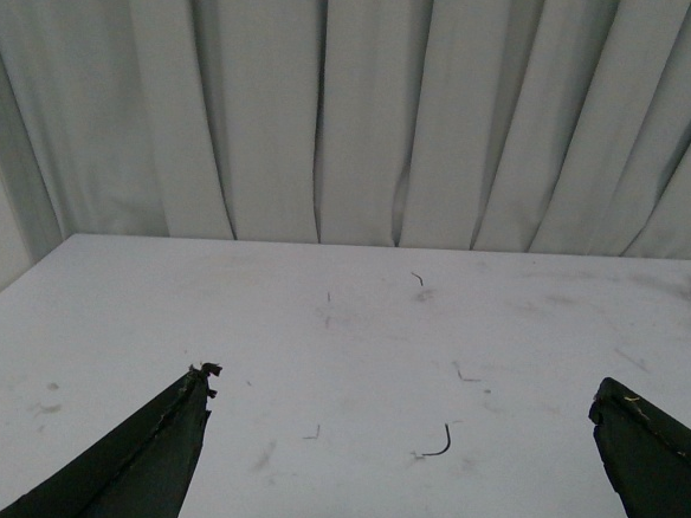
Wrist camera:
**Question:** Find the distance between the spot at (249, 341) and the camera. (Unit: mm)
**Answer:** 499 mm

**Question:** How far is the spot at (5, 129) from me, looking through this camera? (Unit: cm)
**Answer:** 57.0 cm

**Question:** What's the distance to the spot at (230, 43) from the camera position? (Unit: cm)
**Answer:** 53.2 cm

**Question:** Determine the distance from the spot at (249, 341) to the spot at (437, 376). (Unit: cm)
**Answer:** 19.8 cm

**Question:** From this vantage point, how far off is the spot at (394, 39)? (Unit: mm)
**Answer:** 525 mm

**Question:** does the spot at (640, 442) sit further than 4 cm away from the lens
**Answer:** yes

